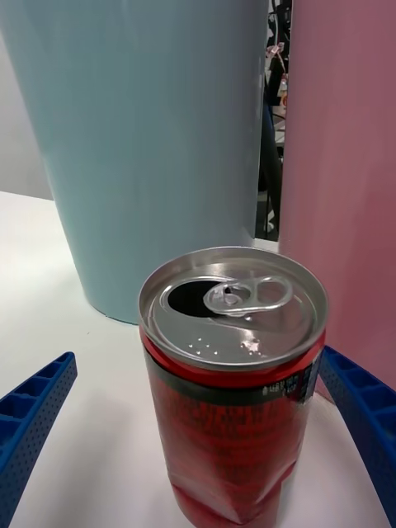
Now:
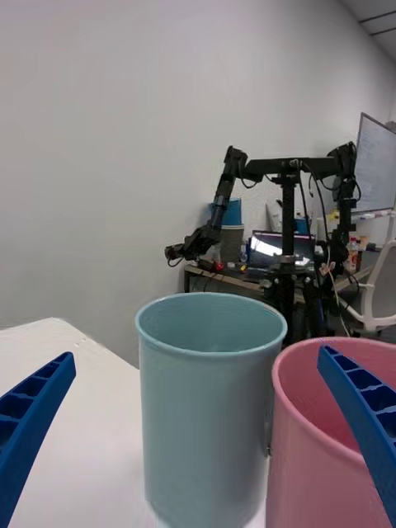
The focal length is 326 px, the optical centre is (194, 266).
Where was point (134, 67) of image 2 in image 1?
out of view
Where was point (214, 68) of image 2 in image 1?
out of view
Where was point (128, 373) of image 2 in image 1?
[40, 205]
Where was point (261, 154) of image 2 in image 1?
out of view
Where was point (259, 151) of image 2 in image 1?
out of view
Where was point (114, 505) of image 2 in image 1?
[41, 324]
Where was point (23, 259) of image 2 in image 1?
out of view
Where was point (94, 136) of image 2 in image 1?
out of view
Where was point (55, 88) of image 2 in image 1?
out of view
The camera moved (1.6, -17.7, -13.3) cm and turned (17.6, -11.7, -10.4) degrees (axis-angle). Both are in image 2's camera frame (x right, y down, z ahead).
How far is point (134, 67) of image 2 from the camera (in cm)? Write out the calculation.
Same point in image 1: out of view, so can't triangulate
Depth by eye ≈ 151.3 cm
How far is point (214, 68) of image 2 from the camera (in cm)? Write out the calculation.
Same point in image 1: out of view, so can't triangulate
Depth by eye ≈ 187.1 cm
